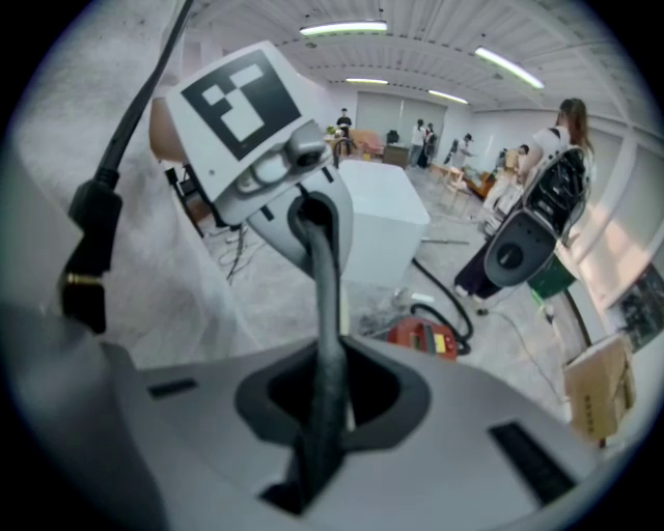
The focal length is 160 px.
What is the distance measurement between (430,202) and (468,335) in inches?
94.32

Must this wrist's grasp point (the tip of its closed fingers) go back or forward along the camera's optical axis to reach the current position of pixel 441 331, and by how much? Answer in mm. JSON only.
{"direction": "forward", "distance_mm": 377}

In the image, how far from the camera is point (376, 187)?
107.4 centimetres

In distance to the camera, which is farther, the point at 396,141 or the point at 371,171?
the point at 396,141

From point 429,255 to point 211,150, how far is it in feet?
5.513

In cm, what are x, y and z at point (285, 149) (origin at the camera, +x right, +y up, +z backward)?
(-3.5, 7.8, -9.3)

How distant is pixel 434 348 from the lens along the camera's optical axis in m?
0.401

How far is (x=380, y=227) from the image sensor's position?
819 mm

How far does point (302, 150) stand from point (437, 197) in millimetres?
3470

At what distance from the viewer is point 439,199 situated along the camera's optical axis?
2590mm

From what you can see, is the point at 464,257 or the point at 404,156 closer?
the point at 464,257

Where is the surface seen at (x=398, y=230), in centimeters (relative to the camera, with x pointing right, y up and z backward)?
(34.2, 16.2, -80.7)

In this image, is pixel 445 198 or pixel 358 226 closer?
pixel 358 226

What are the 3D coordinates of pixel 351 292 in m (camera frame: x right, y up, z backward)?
(0.110, -0.235, -1.108)

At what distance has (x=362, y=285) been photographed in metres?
1.155

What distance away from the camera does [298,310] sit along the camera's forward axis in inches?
38.72

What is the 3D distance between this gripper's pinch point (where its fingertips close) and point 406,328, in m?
0.492

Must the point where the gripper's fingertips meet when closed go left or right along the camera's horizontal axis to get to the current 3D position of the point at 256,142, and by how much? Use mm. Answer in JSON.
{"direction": "left", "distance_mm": 42}

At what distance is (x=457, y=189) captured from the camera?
191.8 cm

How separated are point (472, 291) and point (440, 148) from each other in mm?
6616

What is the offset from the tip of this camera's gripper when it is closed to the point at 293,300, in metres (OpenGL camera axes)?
(-0.289, -0.222, -0.930)

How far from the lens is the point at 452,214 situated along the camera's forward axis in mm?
2169

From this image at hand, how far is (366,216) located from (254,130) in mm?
762

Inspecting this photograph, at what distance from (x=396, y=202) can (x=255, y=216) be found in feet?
3.147

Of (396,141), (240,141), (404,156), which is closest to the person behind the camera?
(240,141)

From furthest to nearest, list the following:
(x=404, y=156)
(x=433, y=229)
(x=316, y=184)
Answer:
(x=404, y=156) > (x=433, y=229) > (x=316, y=184)

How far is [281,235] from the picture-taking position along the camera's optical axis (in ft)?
0.401
